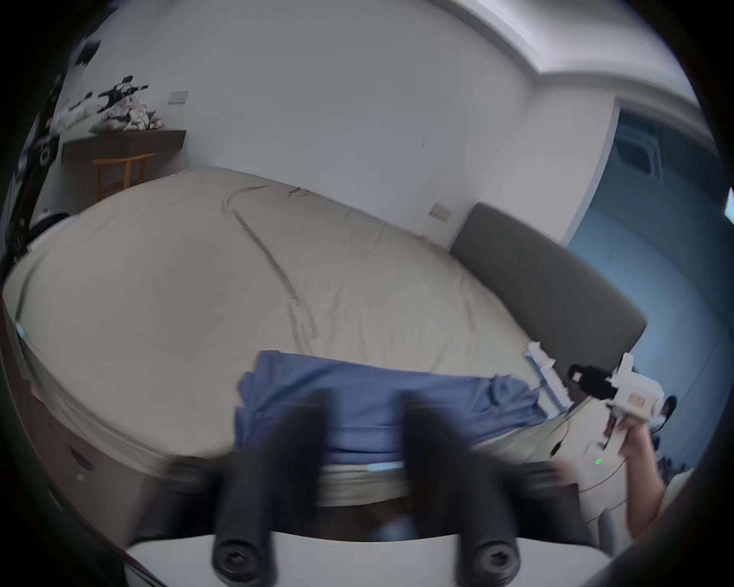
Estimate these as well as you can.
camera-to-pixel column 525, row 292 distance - 1012 millimetres.
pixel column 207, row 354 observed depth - 257 millimetres.
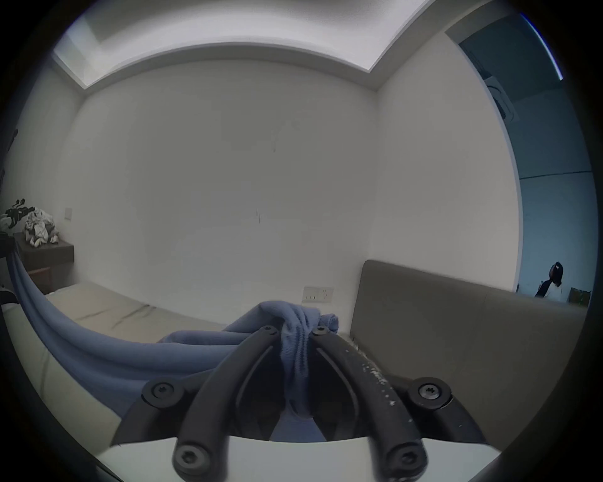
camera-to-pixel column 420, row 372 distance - 425 millimetres.
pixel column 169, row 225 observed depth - 816 millimetres.
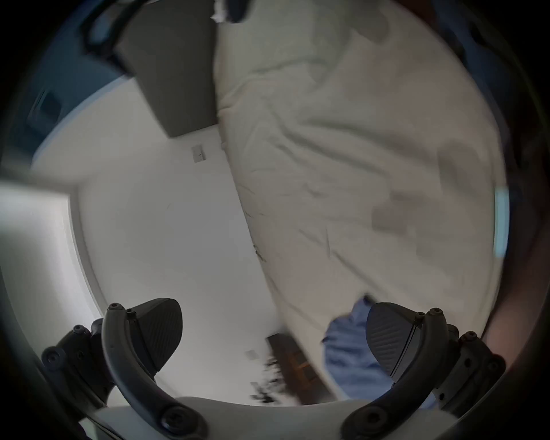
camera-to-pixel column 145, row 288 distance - 1127 millimetres.
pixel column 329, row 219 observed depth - 287 millimetres.
